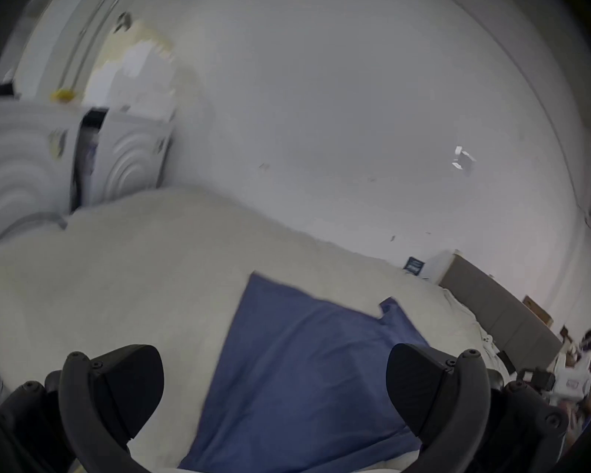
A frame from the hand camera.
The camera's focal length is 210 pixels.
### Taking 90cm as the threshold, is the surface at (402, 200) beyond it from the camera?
yes

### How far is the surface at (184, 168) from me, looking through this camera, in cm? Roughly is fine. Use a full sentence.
The depth at the surface at (184, 168) is 118cm.

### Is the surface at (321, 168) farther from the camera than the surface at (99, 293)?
yes

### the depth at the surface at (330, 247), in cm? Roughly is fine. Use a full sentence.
The surface at (330, 247) has a depth from the camera of 118cm.

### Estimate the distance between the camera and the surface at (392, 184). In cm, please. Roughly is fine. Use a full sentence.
The depth at the surface at (392, 184) is 128cm.

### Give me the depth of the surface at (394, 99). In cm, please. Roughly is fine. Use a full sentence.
Seen from the camera, the surface at (394, 99) lies at a depth of 109cm.

